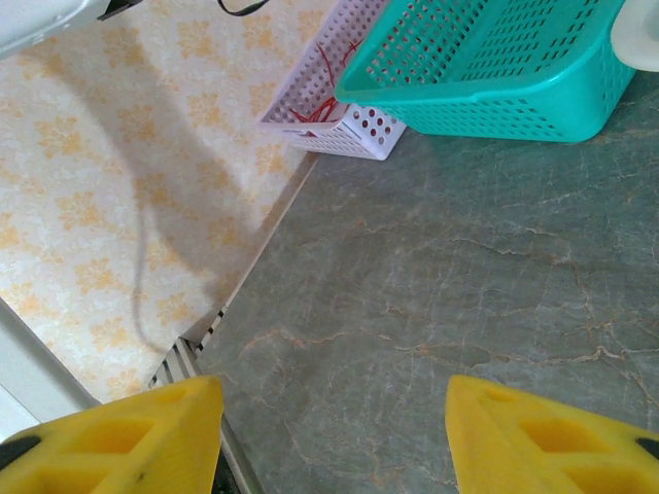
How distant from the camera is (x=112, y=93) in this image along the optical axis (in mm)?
523

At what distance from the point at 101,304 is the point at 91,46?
34.6 centimetres

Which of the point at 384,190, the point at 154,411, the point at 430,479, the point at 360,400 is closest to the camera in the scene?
the point at 154,411

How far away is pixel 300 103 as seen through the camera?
2.134ft

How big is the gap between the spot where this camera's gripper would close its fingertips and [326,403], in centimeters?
29.3

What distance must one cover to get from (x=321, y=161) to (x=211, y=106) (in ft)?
0.595

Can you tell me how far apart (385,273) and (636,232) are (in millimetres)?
202

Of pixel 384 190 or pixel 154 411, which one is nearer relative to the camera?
pixel 154 411

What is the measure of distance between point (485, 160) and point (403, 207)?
0.093 meters

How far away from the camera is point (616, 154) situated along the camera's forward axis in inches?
11.25

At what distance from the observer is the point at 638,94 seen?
0.969 ft

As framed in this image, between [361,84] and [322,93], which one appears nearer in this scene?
[361,84]

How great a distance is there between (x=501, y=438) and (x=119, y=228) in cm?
60.5

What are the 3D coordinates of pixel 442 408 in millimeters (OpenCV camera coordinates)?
(78, 118, 287)

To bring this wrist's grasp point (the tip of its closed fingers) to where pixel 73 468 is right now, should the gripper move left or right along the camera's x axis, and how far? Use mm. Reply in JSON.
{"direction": "left", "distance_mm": 38}

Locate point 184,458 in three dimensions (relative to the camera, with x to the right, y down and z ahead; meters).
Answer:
(-0.027, 0.039, 0.072)

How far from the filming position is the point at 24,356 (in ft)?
0.922

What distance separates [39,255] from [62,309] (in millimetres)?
82

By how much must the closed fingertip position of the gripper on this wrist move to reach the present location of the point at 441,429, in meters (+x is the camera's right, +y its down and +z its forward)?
(0.075, 0.095, 0.187)

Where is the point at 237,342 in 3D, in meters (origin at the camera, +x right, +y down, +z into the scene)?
(-0.125, 0.128, 0.521)

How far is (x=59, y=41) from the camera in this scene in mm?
482

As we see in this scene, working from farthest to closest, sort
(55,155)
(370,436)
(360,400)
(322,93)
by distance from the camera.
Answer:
(322,93) > (55,155) > (360,400) > (370,436)

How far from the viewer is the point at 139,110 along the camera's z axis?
21.43 inches

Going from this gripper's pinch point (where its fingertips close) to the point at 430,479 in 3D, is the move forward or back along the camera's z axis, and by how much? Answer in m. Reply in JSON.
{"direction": "forward", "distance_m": 0.176}

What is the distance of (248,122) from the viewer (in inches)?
24.65

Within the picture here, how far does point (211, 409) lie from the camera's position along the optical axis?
0.085 metres

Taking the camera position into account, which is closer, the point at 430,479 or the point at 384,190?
the point at 430,479
